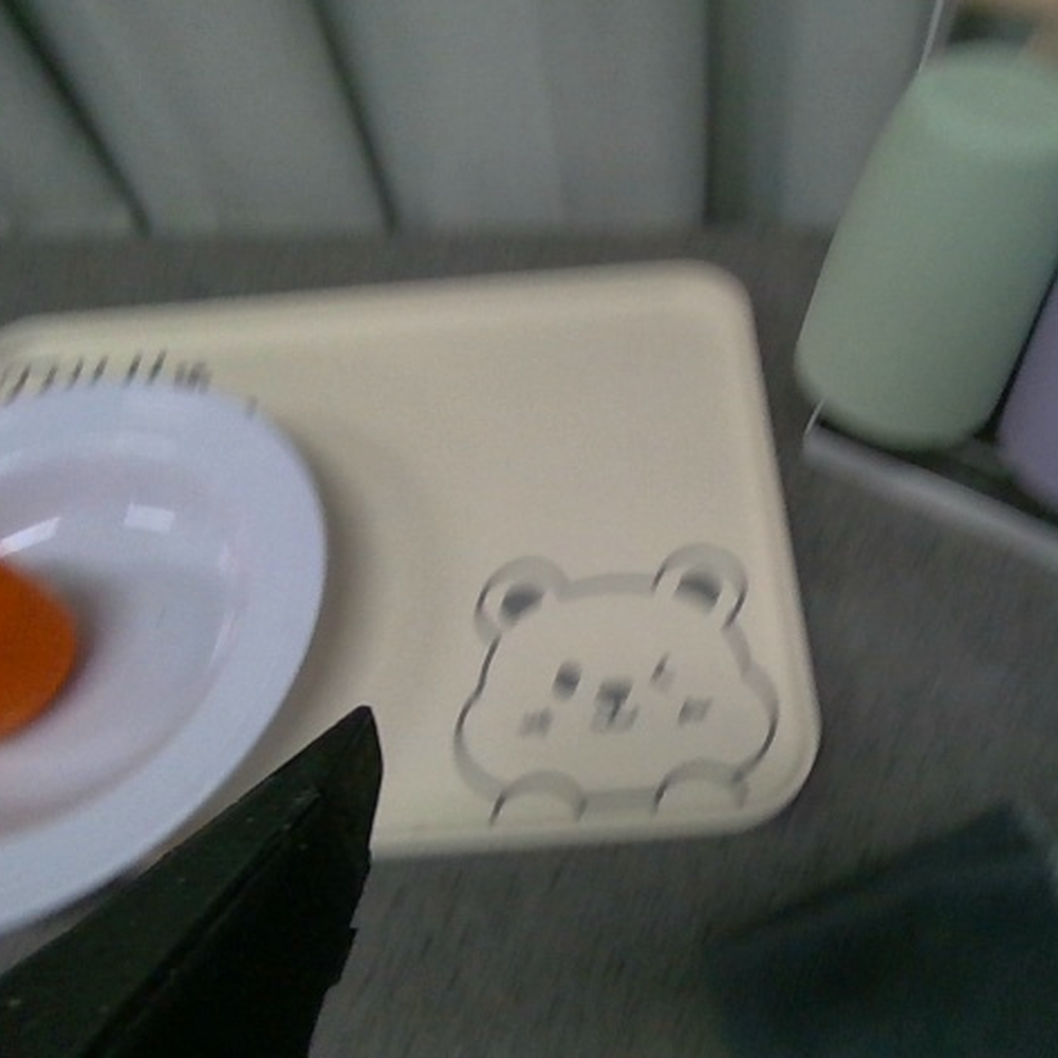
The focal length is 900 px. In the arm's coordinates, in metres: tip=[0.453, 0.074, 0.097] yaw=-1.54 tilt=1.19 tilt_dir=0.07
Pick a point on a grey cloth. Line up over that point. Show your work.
Grey cloth: pixel (971, 671)
Where the gripper would land: (731, 1032)
Error right in the image: about 0.094 m
Error up in the image: about 0.118 m
Image right, in the arm's axes = (cos(yaw), sin(yaw)) = (cos(-1.54), sin(-1.54)) = (0.031, -1.000)
Image up, in the arm's axes = (-sin(yaw), cos(yaw)) = (1.000, 0.031)
Move = error right * image right + error up * image up = 0.094 * (0.031, -1.000) + 0.118 * (1.000, 0.031) = (0.121, -0.090) m
New position = tip + move = (0.453, 0.074) + (0.121, -0.090) = (0.574, -0.016) m
Distance to move = sqrt(0.121^2 + (-0.090)^2) = 0.151 m
Lined up before moving (within 0.02 m)? 0.151 >= 0.02, so no
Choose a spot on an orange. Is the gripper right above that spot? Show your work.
Orange: pixel (5, 637)
Where the gripper would land: (731, 1032)
Error right in the image: about -0.242 m
Error up in the image: about 0.109 m
Image right, in the arm's axes = (cos(yaw), sin(yaw)) = (cos(-1.54), sin(-1.54)) = (0.031, -1.000)
Image up, in the arm's axes = (-sin(yaw), cos(yaw)) = (1.000, 0.031)
Move = error right * image right + error up * image up = -0.242 * (0.031, -1.000) + 0.109 * (1.000, 0.031) = (0.101, 0.245) m
New position = tip + move = (0.453, 0.074) + (0.101, 0.245) = (0.554, 0.319) m
Distance to move = sqrt(0.101^2 + 0.245^2) = 0.265 m
Lined up (within 0.02 m)? 0.265 >= 0.02, so no
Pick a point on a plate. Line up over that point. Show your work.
Plate: pixel (153, 503)
Where the gripper would land: (731, 1032)
Error right in the image: about -0.243 m
Error up in the image: about 0.201 m
Image right, in the arm's axes = (cos(yaw), sin(yaw)) = (cos(-1.54), sin(-1.54)) = (0.031, -1.000)
Image up, in the arm's axes = (-sin(yaw), cos(yaw)) = (1.000, 0.031)
Move = error right * image right + error up * image up = -0.243 * (0.031, -1.000) + 0.201 * (1.000, 0.031) = (0.193, 0.249) m
New position = tip + move = (0.453, 0.074) + (0.193, 0.249) = (0.646, 0.323) m
Distance to move = sqrt(0.193^2 + 0.249^2) = 0.315 m
Lined up before moving (within 0.02 m)? 0.315 >= 0.02, so no
